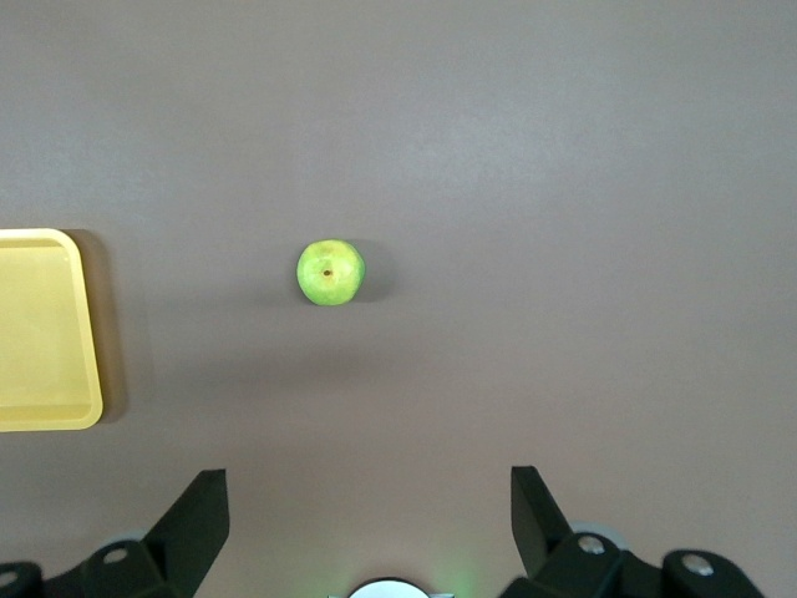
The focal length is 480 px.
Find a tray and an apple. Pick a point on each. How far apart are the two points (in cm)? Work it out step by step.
Tray: at (47, 361), depth ≈ 64.1 cm
Apple: at (330, 268), depth ≈ 55.2 cm
Gap across the image ≈ 41.2 cm
Depth gap = 64.1 - 55.2 = 8.9 cm
Straight-line distance = √(gap across the image² + depth gap²) = √(41.2² + 8.9²) = 42.2 cm
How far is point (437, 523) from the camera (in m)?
0.687
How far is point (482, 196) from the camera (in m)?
0.600
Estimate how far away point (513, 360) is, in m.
0.640
